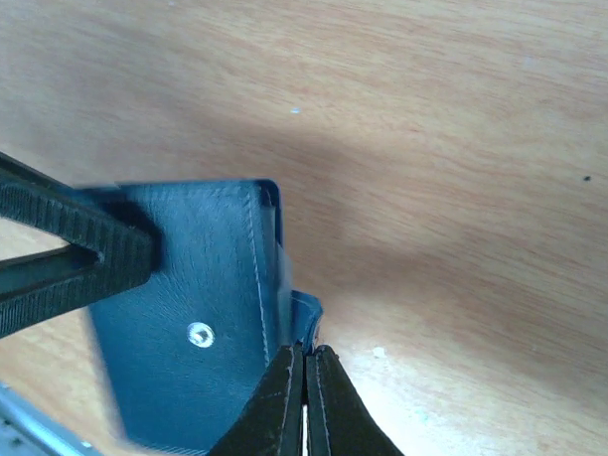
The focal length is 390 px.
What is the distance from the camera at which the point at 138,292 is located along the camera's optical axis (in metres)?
0.132

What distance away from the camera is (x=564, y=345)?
150mm

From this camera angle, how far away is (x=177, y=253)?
0.128 metres

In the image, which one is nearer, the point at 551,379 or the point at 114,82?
the point at 551,379

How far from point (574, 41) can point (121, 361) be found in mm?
218

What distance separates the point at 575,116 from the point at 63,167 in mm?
258

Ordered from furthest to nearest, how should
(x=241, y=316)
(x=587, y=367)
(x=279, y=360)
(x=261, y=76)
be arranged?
(x=261, y=76) → (x=587, y=367) → (x=241, y=316) → (x=279, y=360)

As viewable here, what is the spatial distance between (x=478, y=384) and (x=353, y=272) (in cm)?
6.8

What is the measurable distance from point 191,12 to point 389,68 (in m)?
0.114

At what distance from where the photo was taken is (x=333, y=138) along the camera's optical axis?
0.183 m

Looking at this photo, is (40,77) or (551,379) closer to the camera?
(551,379)

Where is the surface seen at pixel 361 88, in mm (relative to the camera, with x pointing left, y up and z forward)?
(-26, 64, 181)

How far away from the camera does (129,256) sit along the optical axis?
11.7 centimetres

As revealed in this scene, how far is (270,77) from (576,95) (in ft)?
0.439

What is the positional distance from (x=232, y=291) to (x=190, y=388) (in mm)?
40

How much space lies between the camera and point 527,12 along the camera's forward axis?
6.49 inches

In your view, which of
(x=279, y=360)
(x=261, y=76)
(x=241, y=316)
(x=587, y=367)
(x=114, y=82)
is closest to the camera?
(x=279, y=360)

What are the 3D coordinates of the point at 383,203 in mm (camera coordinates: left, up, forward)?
(-35, 11, 174)

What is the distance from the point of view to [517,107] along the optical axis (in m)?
0.163

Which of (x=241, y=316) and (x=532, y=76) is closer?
(x=241, y=316)

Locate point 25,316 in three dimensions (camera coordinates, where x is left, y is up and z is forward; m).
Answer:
(0.073, -0.023, 0.101)

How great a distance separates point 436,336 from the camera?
16.3cm

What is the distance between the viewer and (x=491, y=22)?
16.8 centimetres
